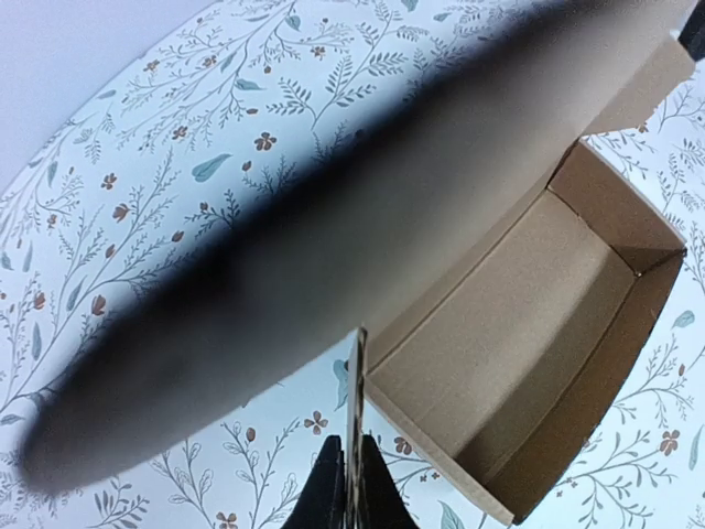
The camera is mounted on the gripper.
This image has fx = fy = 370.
The spot at pixel [413, 135] farther than the spot at pixel [469, 470] by, in millimeters?
=> 82
From the spot at pixel [413, 135], how far is the spot at pixel [398, 298], in millimeters?
=> 118
Which one's further back, the spot at pixel [108, 356] or the spot at pixel [594, 356]?
=> spot at pixel [108, 356]
Find the distance between the spot at pixel [350, 119] and the camera. Give it in millimeters.
=> 263
what depth is the spot at pixel [398, 298] at
Give it in millimeters.
=> 213
how far away is the spot at pixel [350, 119] from the spot at pixel [295, 323]
Give it in millimeters.
=> 151
